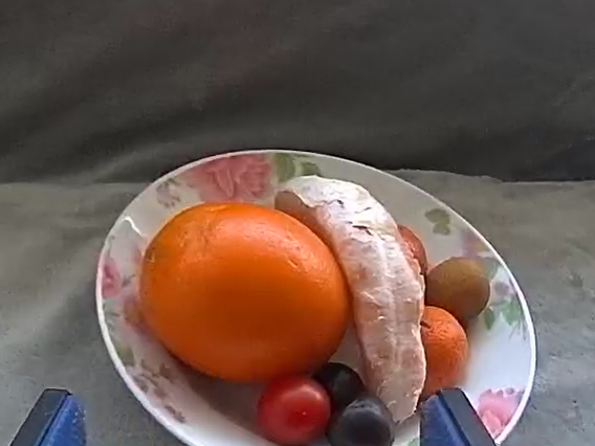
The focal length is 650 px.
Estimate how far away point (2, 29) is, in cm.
28.2
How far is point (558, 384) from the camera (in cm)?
26.9
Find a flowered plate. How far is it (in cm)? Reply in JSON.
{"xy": [211, 414], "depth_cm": 21.6}
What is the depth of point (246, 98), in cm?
34.0
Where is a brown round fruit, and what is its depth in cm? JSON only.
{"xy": [461, 286], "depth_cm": 25.5}
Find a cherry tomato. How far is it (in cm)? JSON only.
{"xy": [292, 414], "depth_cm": 20.7}
